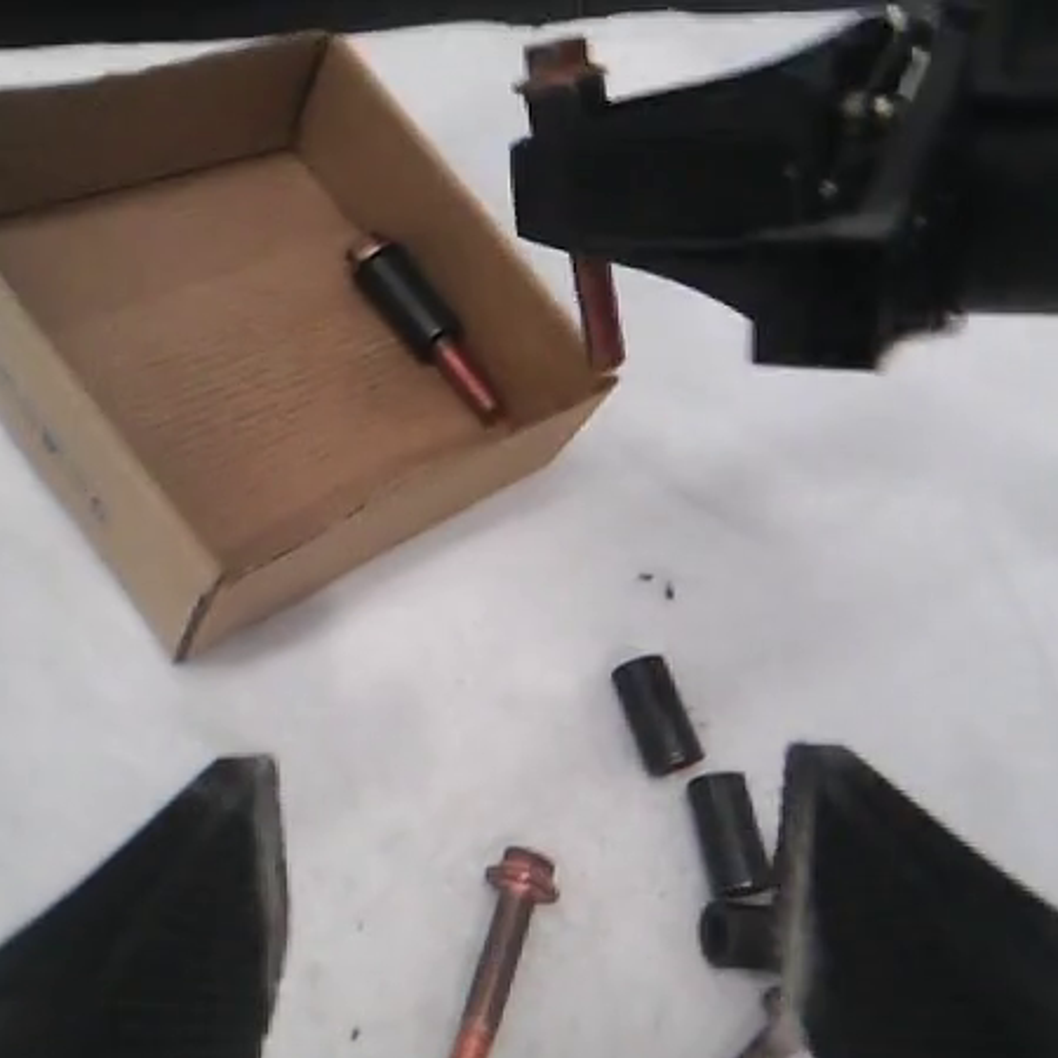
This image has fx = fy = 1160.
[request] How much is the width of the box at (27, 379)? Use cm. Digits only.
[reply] 15.6
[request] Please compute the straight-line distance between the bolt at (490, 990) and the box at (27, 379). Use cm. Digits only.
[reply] 19.0
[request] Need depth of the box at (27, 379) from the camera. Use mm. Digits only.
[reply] 288
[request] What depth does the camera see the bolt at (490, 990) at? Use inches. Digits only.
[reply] 11.4
